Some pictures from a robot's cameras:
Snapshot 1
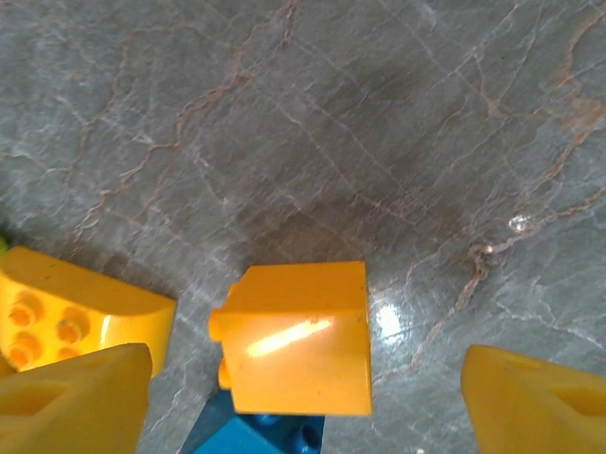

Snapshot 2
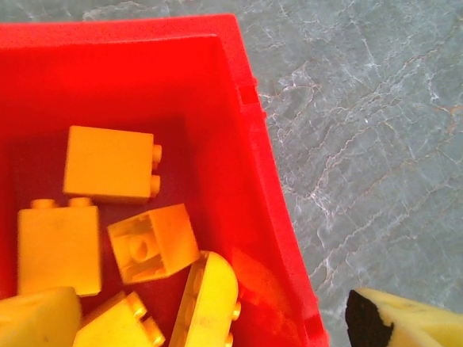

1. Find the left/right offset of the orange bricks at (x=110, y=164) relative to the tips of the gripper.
4.6 centimeters to the left to line up with the orange bricks at (x=110, y=164).
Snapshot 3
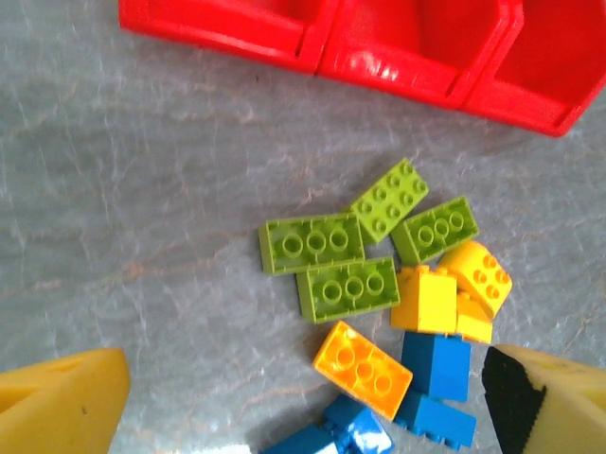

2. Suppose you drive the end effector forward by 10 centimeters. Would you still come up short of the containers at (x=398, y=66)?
Yes.
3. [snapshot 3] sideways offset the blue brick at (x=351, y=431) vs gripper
2.8 centimeters to the right.
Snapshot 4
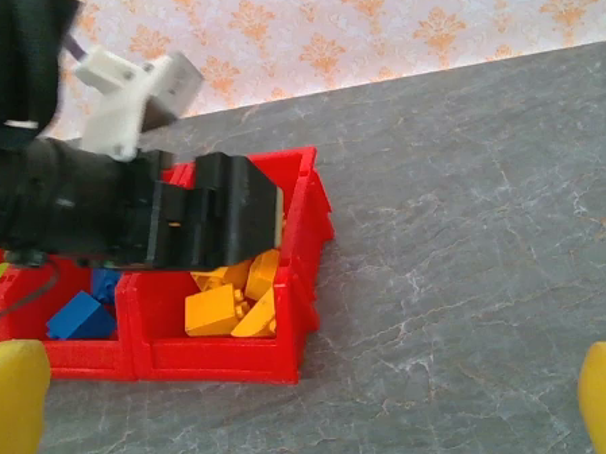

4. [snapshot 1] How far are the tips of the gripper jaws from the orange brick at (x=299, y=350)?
0.4 centimeters from the fingertips.
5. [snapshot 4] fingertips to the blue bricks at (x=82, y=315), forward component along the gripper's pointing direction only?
I'd say 26.2 centimeters.
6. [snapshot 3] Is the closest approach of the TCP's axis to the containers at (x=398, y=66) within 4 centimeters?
No.
